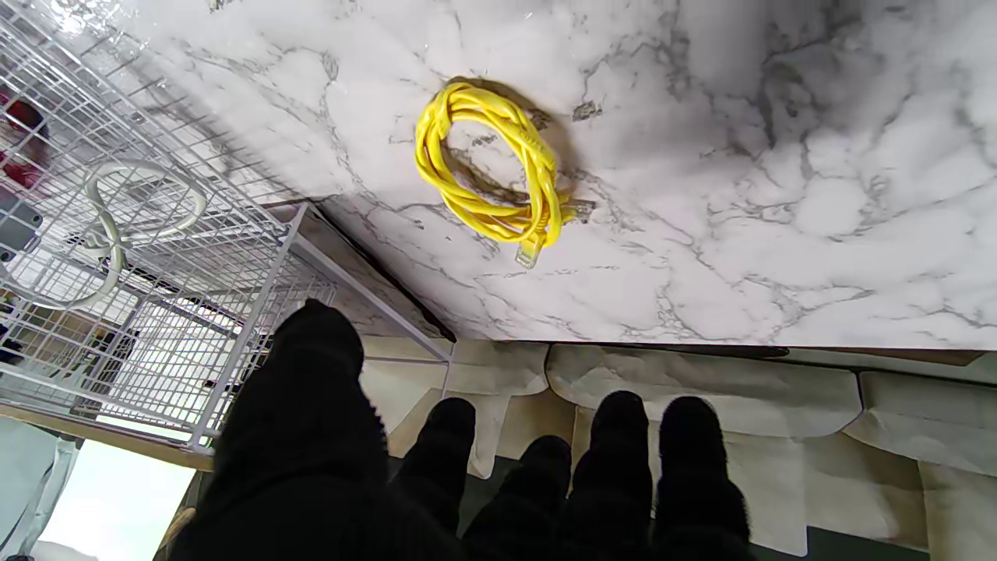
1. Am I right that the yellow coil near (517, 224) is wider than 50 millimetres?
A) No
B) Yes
B)
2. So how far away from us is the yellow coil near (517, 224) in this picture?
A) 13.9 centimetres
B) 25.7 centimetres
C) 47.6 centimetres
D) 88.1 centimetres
B)
